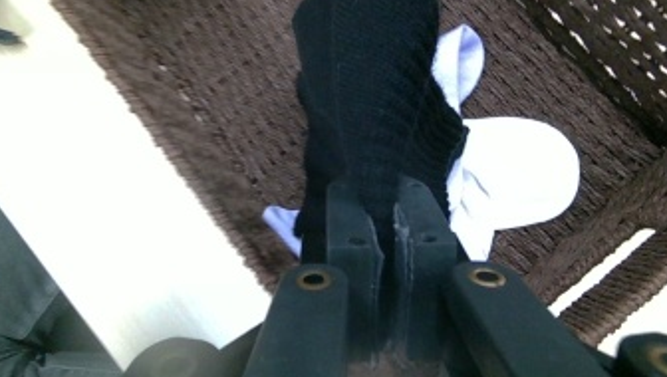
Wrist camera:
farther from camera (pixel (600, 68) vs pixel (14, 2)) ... Pixel (14, 2)
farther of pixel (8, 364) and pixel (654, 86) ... Pixel (8, 364)
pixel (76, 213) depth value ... 36 cm
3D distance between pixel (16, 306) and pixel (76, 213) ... 23 cm
